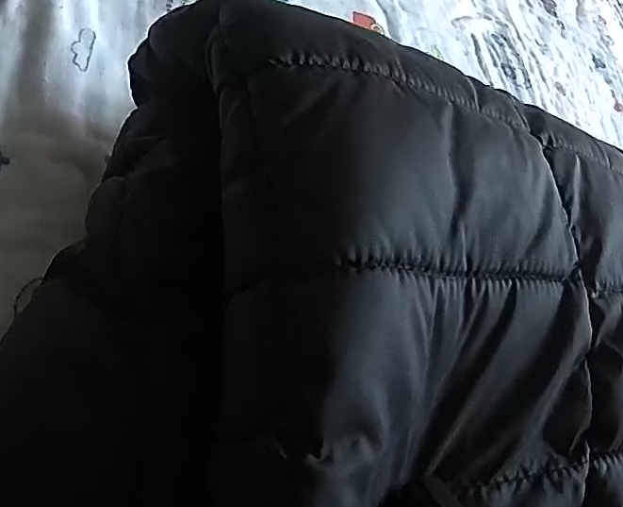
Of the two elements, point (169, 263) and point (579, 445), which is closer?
point (169, 263)

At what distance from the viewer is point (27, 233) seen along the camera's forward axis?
0.158 m

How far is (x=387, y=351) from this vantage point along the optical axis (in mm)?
102

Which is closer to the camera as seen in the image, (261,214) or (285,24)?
(261,214)

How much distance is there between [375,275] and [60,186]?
4.48 inches

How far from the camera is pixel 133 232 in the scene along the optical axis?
0.405ft

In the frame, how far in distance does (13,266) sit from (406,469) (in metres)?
0.121

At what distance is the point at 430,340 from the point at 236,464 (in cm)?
4.5

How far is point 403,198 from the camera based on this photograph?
0.114m

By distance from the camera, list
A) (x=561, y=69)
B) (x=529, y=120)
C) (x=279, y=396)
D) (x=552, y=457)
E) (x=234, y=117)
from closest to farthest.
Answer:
1. (x=279, y=396)
2. (x=234, y=117)
3. (x=552, y=457)
4. (x=529, y=120)
5. (x=561, y=69)

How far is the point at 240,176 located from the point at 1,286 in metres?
0.088

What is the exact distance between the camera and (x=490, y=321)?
12.5 centimetres

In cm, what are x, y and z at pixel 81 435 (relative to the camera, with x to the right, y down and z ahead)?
(-4.6, 3.7, 10.7)

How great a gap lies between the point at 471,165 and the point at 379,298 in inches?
1.90

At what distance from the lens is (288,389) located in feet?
0.303

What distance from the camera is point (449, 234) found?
120 mm

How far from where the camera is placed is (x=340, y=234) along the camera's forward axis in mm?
104

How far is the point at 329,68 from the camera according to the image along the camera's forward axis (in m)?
0.121

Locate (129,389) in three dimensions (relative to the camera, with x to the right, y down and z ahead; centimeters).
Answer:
(-3.7, 2.8, 11.2)

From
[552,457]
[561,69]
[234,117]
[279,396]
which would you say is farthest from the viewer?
[561,69]

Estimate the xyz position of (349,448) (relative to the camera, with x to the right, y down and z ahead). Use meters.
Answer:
(0.007, 0.032, 0.092)

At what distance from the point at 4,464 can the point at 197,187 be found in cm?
7.4

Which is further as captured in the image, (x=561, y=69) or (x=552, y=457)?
(x=561, y=69)
